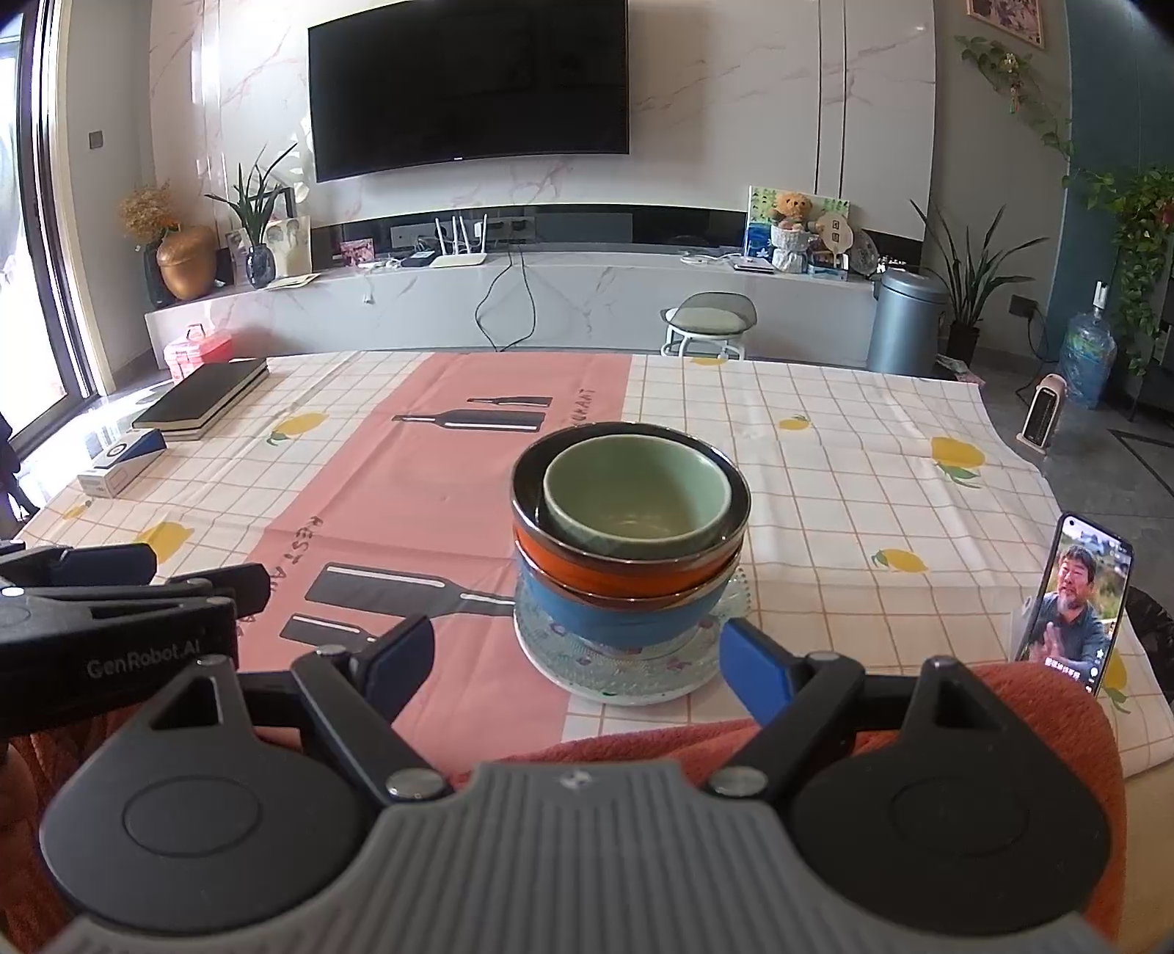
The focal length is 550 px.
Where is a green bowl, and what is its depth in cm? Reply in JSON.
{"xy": [621, 494], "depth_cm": 31.9}
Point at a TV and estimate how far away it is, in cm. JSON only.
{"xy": [409, 81], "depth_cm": 149.1}
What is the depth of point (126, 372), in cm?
198.5
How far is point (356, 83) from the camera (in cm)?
149.2
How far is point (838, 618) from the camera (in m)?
0.35
